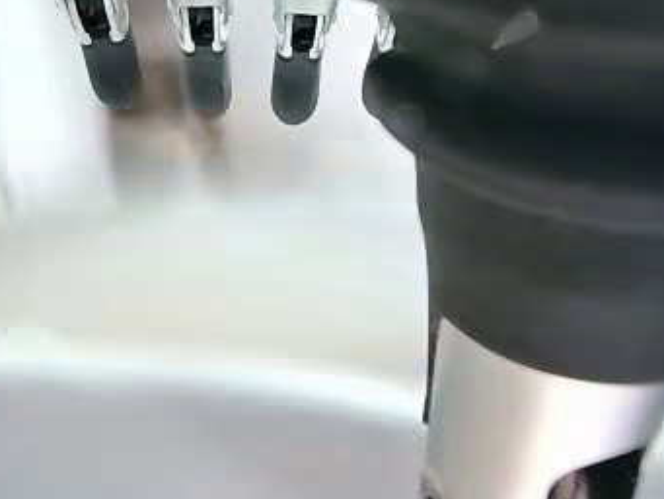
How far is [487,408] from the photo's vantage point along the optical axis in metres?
0.08

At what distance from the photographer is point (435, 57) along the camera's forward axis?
64 millimetres

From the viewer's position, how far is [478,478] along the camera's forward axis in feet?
0.28

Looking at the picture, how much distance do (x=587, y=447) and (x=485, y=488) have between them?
0.01 meters

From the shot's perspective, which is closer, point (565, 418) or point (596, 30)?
point (596, 30)

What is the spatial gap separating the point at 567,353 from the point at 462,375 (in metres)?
0.01

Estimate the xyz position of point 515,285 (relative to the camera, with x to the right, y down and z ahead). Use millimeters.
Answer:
(19, 4, 70)

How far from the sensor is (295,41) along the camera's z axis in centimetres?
16.8

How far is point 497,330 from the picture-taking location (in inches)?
2.94

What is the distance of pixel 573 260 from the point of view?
65 millimetres

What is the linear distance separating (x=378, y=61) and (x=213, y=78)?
0.16 meters

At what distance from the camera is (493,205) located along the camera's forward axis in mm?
66

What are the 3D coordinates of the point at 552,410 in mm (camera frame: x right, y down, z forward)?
(25, 19, 77)

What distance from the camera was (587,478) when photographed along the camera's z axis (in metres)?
0.08

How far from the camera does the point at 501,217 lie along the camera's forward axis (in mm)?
66

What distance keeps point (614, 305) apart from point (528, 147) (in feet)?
0.06

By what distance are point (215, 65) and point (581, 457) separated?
0.550 feet

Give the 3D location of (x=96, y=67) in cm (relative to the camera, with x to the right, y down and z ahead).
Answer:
(-7.0, -5.5, 17.5)

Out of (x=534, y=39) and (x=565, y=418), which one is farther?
(x=565, y=418)
